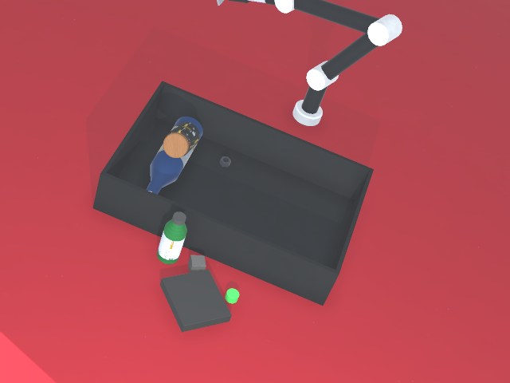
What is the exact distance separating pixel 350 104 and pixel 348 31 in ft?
1.223

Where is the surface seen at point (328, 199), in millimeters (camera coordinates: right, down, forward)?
(196, 20, 2565)

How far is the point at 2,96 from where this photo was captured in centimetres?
251.3

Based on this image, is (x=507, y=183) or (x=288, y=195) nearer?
(x=288, y=195)

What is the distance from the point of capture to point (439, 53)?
3.201 m

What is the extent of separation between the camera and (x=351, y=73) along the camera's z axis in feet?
9.808

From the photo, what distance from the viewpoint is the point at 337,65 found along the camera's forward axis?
2597mm

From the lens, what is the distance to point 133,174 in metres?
2.438

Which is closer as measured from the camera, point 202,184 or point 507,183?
point 202,184

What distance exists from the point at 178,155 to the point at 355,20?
59.5 cm

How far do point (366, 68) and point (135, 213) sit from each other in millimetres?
1066

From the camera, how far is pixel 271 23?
10.048ft

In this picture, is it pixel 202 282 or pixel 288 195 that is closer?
pixel 202 282

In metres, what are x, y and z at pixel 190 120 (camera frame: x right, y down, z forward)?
(-0.167, -0.184, 2.519)

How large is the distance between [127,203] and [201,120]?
0.393 meters

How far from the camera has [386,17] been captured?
2472 mm

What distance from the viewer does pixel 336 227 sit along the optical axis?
2.500m
